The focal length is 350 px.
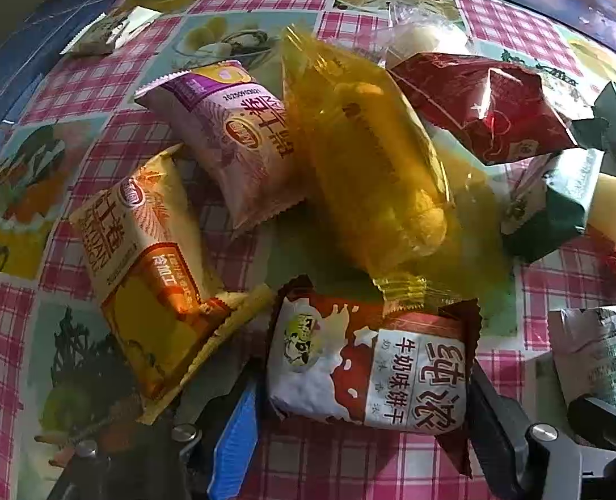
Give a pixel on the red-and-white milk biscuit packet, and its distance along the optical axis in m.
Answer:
(370, 368), 0.100 m

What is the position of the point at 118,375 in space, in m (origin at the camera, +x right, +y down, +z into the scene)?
(-0.084, 0.052, 0.129)

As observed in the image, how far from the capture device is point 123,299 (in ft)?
0.361

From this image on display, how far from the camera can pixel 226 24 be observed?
23.3cm

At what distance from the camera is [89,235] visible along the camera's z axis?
123 mm

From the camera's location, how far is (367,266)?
0.108 meters

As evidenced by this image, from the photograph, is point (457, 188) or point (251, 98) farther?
point (457, 188)

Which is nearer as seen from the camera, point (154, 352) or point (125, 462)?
point (125, 462)

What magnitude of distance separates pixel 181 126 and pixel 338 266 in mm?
94

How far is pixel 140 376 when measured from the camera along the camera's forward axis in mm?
104

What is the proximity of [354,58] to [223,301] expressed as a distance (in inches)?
3.75

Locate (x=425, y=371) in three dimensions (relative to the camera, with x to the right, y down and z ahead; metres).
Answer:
(0.035, 0.037, 0.097)

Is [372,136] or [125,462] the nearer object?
[125,462]

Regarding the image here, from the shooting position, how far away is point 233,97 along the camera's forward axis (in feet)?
0.462

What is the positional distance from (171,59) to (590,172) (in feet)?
0.893

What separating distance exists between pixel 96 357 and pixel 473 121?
0.182m

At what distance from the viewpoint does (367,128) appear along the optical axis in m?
0.106

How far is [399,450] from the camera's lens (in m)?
0.114
